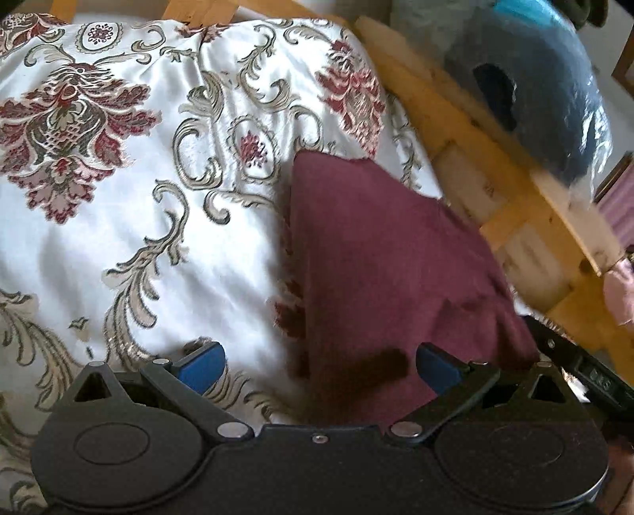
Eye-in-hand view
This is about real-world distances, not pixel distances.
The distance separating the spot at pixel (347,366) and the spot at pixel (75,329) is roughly 0.151 metres.
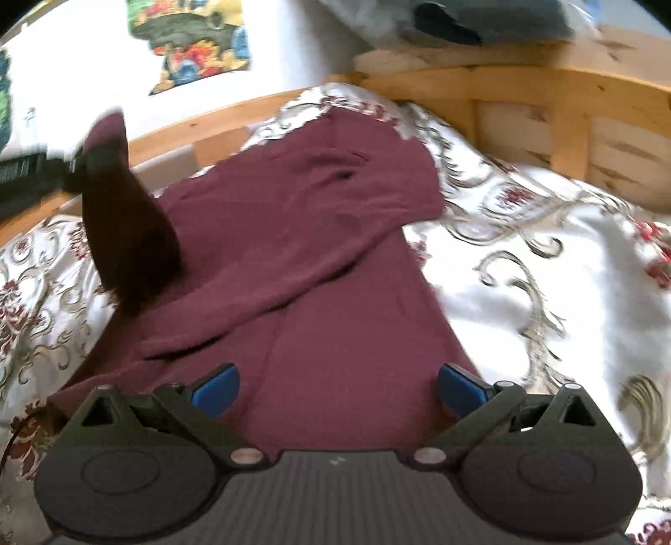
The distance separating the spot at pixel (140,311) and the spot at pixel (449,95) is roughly 0.512 metres.
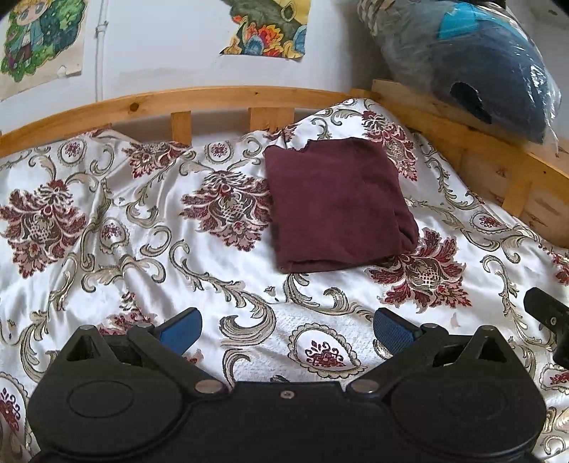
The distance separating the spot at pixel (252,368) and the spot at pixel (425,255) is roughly 0.293 metres.
